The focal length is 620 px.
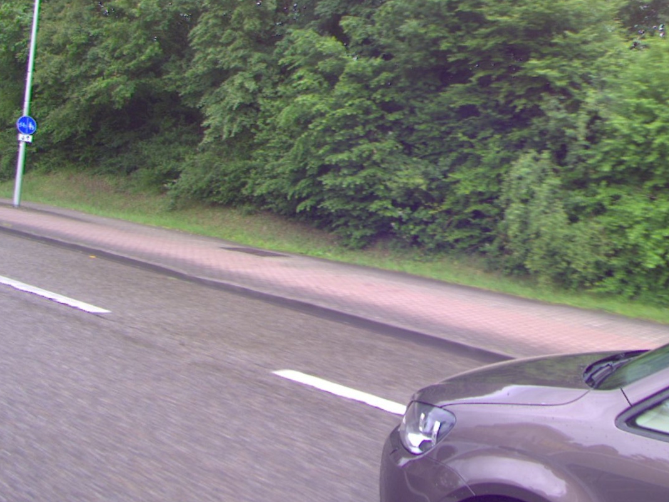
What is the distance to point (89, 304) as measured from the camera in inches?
336

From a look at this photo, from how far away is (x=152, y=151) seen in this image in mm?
25166

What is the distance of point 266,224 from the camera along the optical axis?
2194 centimetres

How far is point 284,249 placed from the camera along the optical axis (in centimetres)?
1822

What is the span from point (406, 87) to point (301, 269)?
20.7 ft

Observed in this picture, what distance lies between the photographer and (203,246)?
54.6 ft

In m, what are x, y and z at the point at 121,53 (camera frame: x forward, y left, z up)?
(23.47, 7.53, 6.84)

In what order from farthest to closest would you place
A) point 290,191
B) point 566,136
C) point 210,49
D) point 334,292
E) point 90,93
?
point 90,93 > point 210,49 > point 290,191 > point 566,136 > point 334,292

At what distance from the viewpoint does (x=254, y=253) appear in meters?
16.1

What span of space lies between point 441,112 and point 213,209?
1089 cm

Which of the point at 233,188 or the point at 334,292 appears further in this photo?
the point at 233,188

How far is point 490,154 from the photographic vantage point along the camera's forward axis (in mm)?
15677

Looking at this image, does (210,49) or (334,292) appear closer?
(334,292)

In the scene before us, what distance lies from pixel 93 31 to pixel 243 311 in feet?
64.6

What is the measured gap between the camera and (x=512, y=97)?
15137mm

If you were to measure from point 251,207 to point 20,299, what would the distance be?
15.0m

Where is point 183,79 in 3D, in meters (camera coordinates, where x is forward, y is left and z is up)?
(23.64, 5.41, 6.05)

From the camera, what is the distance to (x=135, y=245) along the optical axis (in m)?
15.6

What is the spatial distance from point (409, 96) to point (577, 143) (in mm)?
5072

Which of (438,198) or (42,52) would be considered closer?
(438,198)

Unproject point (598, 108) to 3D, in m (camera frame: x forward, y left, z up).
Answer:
(12.62, -5.71, 2.99)

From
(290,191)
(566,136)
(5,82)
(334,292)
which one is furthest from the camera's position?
(5,82)

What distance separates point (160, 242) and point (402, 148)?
23.1 ft
